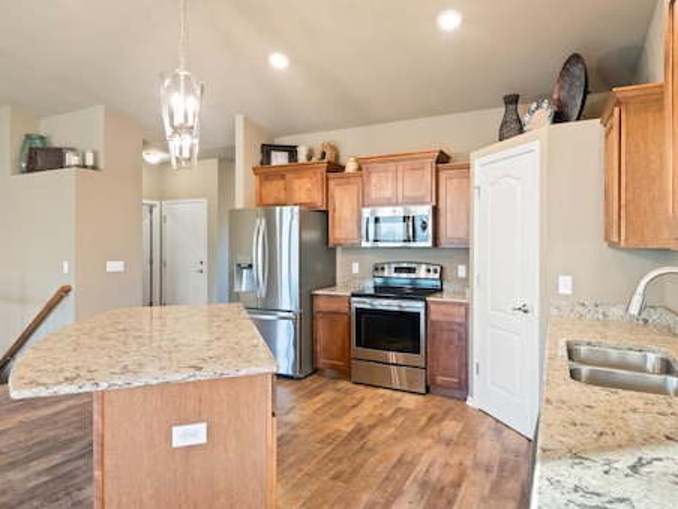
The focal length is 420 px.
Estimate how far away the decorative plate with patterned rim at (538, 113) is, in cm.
289.6
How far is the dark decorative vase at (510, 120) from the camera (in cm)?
343.0
